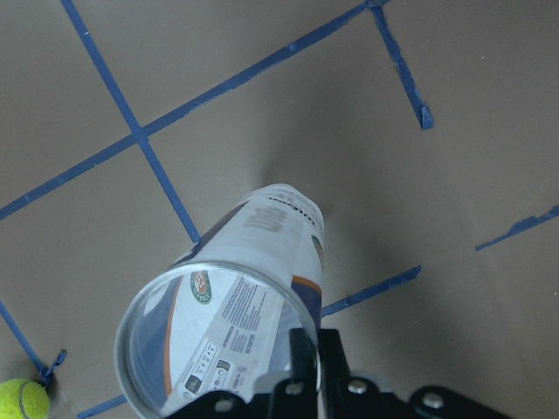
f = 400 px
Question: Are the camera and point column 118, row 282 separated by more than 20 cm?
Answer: Yes

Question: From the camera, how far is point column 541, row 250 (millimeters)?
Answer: Close to 375 mm.

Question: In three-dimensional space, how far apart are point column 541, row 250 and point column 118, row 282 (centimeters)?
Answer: 41.7 cm

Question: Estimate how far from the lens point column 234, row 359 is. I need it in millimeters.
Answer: I'd estimate 192 mm.

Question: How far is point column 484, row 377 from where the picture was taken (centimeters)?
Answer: Looks like 40.6 cm.

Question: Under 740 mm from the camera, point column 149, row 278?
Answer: Yes

